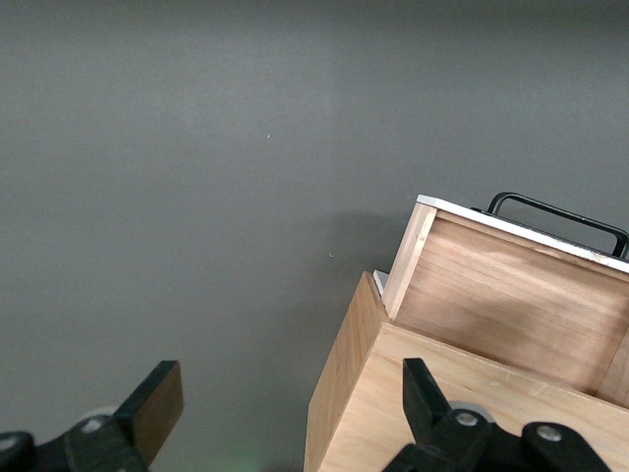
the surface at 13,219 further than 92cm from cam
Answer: no
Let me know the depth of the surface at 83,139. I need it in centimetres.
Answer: Its depth is about 57.3cm.
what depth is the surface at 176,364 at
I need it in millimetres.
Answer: Somewhere near 147mm.
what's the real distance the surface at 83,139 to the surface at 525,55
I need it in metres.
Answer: 0.659m or so.
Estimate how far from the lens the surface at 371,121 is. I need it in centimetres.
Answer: The surface at 371,121 sits about 55.6cm away.
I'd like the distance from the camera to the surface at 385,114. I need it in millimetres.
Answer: Looks like 553mm.
